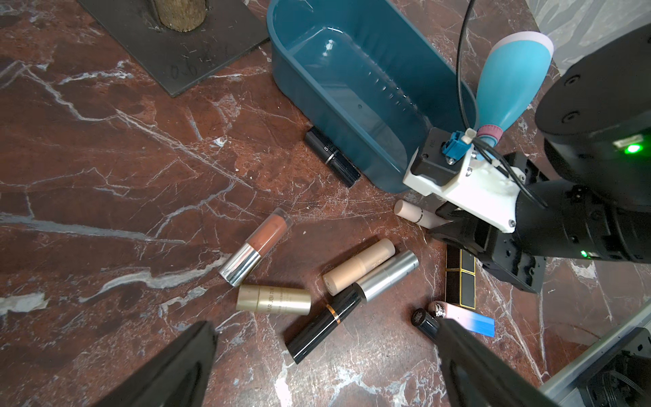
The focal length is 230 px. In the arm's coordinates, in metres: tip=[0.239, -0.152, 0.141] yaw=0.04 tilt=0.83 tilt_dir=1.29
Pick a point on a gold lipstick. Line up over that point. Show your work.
Gold lipstick: pixel (273, 299)
Where the gripper would land: (281, 305)
Error right in the picture ≈ -0.008 m
Error up in the picture ≈ 0.004 m
Picture right, in the arm's axes = (cos(yaw), sin(yaw)) = (cos(0.04), sin(0.04)) = (0.999, 0.040)
Picture up, in the arm's axes = (-sin(yaw), cos(yaw)) = (-0.040, 0.999)
Move = error right × picture right + error up × picture up = -0.008 × (0.999, 0.040) + 0.004 × (-0.040, 0.999) = (-0.008, 0.004) m
New position = tip + move = (0.239, -0.152) + (-0.008, 0.004) = (0.231, -0.148) m
Distance to move = √((-0.008)² + 0.004²) = 0.009 m
Lined up before the move (within 0.02 m)? 0.009 < 0.02, so yes
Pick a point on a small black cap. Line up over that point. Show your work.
Small black cap: pixel (420, 316)
Where the gripper would land: (281, 305)
Error right in the picture ≈ 0.150 m
Error up in the picture ≈ -0.017 m
Picture right, in the arm's axes = (cos(yaw), sin(yaw)) = (cos(0.04), sin(0.04)) = (0.999, 0.040)
Picture up, in the arm's axes = (-sin(yaw), cos(yaw)) = (-0.040, 0.999)
Move = error right × picture right + error up × picture up = 0.150 × (0.999, 0.040) + (-0.017) × (-0.040, 0.999) = (0.151, -0.011) m
New position = tip + move = (0.239, -0.152) + (0.151, -0.011) = (0.390, -0.163) m
Distance to move = √(0.151² + (-0.011)²) = 0.151 m
Lined up before the move (within 0.02 m)? 0.151 ≥ 0.02, so no
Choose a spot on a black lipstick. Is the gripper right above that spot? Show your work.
Black lipstick: pixel (333, 156)
Where the gripper would land: (281, 305)
Error right in the picture ≈ 0.049 m
Error up in the picture ≈ 0.141 m
Picture right, in the arm's axes = (cos(yaw), sin(yaw)) = (cos(0.04), sin(0.04)) = (0.999, 0.040)
Picture up, in the arm's axes = (-sin(yaw), cos(yaw)) = (-0.040, 0.999)
Move = error right × picture right + error up × picture up = 0.049 × (0.999, 0.040) + 0.141 × (-0.040, 0.999) = (0.043, 0.143) m
New position = tip + move = (0.239, -0.152) + (0.043, 0.143) = (0.282, -0.009) m
Distance to move = √(0.043² + 0.143²) = 0.149 m
Lined up (within 0.02 m)? 0.149 ≥ 0.02, so no
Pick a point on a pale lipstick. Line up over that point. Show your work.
Pale lipstick: pixel (417, 212)
Where the gripper would land: (281, 305)
Error right in the picture ≈ 0.159 m
Error up in the picture ≈ 0.091 m
Picture right, in the arm's axes = (cos(yaw), sin(yaw)) = (cos(0.04), sin(0.04)) = (0.999, 0.040)
Picture up, in the arm's axes = (-sin(yaw), cos(yaw)) = (-0.040, 0.999)
Move = error right × picture right + error up × picture up = 0.159 × (0.999, 0.040) + 0.091 × (-0.040, 0.999) = (0.155, 0.097) m
New position = tip + move = (0.239, -0.152) + (0.155, 0.097) = (0.394, -0.055) m
Distance to move = √(0.155² + 0.097²) = 0.183 m
Lined up before the move (within 0.02 m)? 0.183 ≥ 0.02, so no
